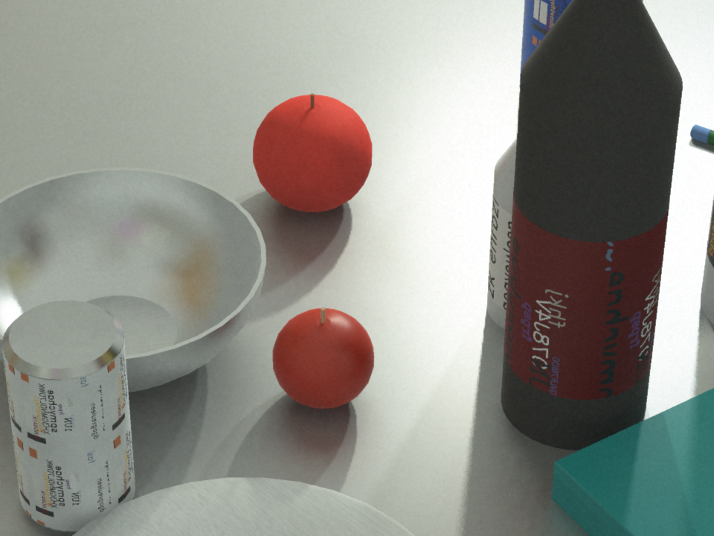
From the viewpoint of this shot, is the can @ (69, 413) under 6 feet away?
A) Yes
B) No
A

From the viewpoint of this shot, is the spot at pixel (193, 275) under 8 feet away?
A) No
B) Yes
B

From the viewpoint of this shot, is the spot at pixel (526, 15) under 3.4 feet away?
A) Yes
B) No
B

